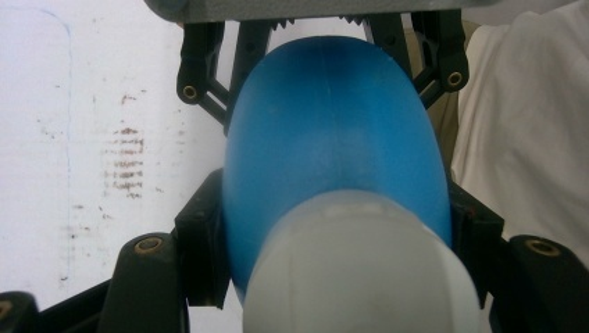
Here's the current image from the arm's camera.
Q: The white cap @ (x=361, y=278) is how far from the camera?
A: Roughly 2.0 inches from the viewpoint.
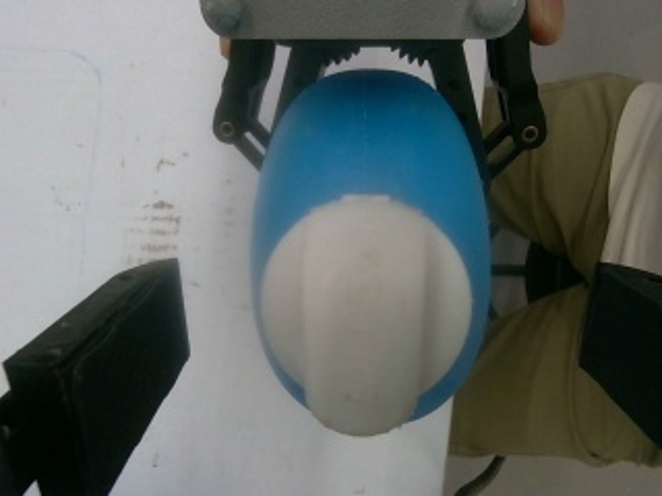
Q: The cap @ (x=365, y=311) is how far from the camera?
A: Roughly 2.7 inches from the viewpoint.
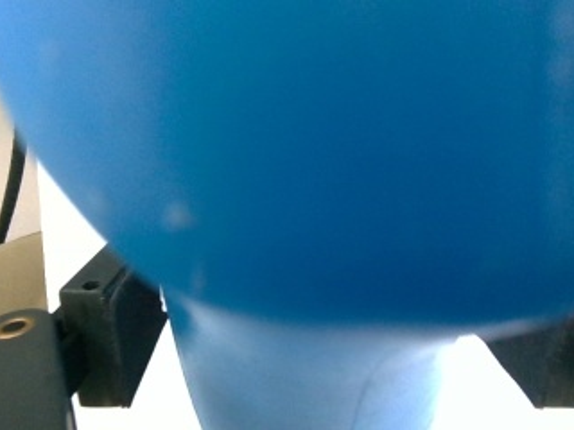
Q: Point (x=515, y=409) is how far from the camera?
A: Roughly 5.9 inches from the viewpoint.
